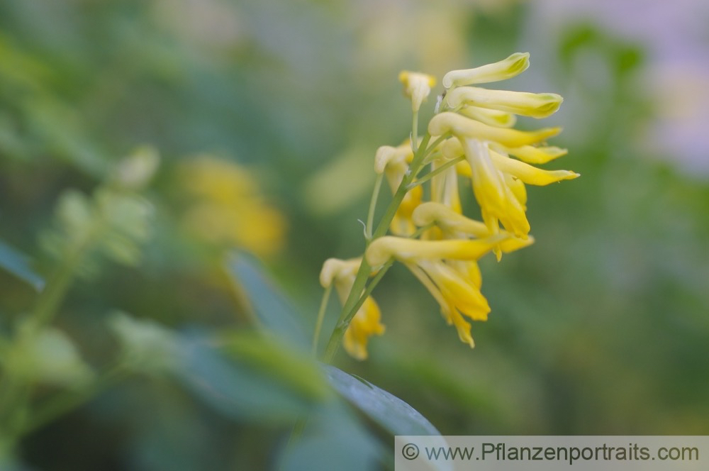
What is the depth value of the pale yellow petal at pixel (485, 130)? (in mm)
about 118 mm
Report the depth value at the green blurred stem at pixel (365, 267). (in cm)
about 12.3 cm
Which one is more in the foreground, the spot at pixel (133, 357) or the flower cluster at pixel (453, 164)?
the flower cluster at pixel (453, 164)
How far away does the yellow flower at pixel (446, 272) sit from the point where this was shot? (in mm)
about 121 mm
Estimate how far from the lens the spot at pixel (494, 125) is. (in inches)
about 4.7 in
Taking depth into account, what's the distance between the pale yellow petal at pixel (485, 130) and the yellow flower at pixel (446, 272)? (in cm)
about 1.7 cm
